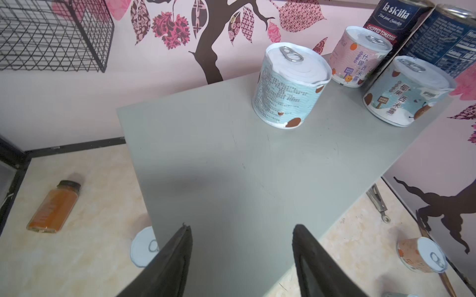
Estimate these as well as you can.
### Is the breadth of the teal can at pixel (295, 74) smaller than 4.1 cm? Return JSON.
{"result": false}

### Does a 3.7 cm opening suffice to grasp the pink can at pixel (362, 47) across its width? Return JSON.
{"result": false}

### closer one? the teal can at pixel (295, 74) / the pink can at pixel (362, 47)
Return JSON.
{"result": "teal can"}

